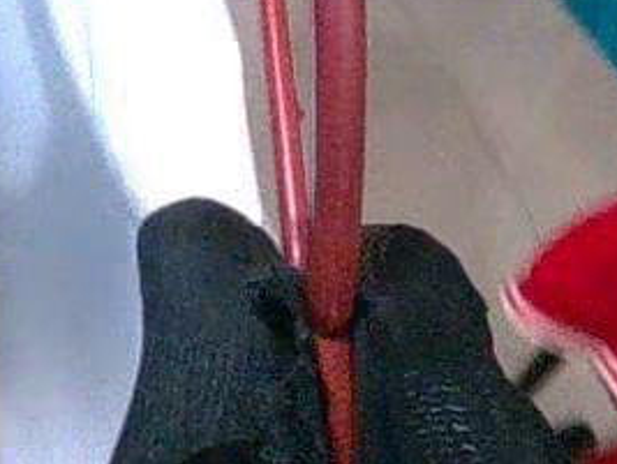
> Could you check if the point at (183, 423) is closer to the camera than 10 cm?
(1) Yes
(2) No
(1)
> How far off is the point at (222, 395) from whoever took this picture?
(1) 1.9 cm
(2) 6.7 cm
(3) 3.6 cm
(2)
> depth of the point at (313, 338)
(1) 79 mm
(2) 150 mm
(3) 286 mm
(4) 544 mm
(1)
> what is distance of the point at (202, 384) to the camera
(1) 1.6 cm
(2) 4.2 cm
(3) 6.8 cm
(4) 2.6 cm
(3)
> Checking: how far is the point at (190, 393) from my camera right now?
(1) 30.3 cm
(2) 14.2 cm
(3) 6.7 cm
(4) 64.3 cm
(3)
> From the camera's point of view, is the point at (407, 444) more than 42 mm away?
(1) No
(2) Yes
(2)
